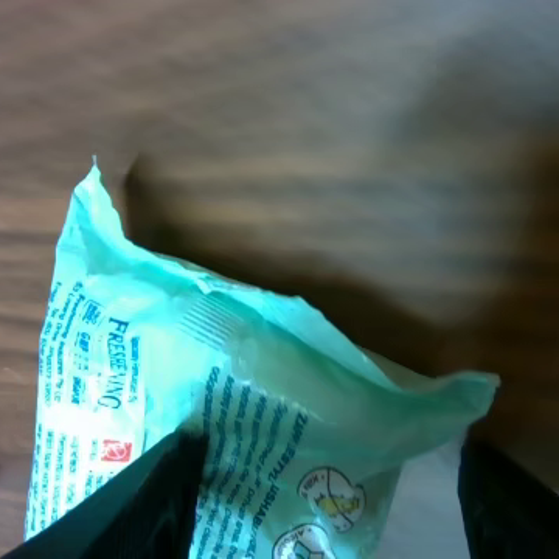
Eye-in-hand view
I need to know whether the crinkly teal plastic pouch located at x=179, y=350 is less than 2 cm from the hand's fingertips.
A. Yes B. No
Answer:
B
